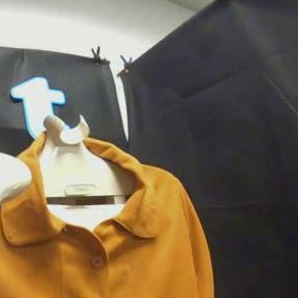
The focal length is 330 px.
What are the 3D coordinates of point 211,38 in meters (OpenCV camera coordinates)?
(0.262, -0.416, 1.080)

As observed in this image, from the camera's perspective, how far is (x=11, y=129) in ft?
3.402

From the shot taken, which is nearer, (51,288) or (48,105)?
(51,288)

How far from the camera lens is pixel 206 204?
103.4cm

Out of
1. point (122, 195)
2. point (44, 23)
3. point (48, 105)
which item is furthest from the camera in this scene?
point (44, 23)

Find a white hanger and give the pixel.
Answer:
[72,168]

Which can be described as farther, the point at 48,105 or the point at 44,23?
the point at 44,23

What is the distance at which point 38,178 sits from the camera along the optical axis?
0.387 meters

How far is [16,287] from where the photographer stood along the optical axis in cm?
32.8

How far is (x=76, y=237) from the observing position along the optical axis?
389 millimetres

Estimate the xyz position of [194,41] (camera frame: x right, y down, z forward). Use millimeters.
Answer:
(210, -428, 1157)

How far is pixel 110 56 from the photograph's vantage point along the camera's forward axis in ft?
5.277

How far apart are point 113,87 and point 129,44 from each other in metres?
0.424

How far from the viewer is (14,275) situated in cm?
33.4

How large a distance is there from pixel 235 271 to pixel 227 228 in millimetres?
138

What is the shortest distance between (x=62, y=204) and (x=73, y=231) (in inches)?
2.07

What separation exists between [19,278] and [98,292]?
10.4 cm

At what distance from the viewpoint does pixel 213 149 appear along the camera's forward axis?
1054 mm
